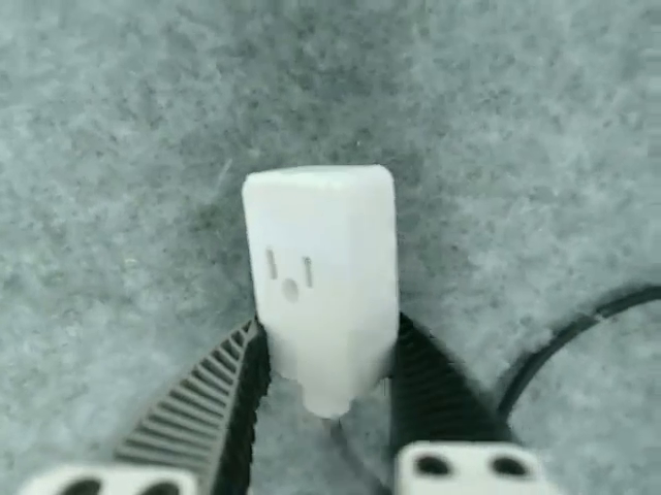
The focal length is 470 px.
measured depth of pixel x=415, y=352 = 10 cm
pixel x=532, y=222 z-depth = 12 cm
camera range to pixel x=542, y=80 = 11 cm
camera range to pixel x=46, y=79 = 11 cm
